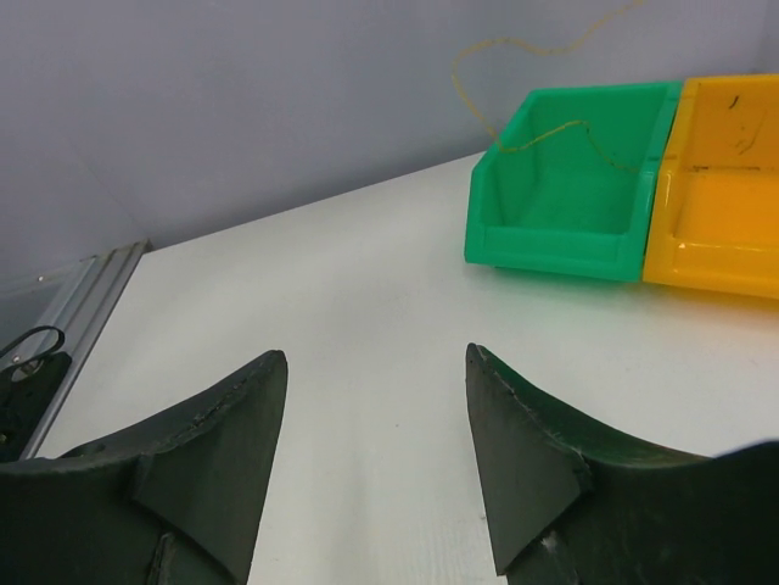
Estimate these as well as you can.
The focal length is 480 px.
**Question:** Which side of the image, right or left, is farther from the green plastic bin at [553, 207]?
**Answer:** Left

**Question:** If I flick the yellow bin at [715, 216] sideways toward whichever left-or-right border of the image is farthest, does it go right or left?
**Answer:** Left

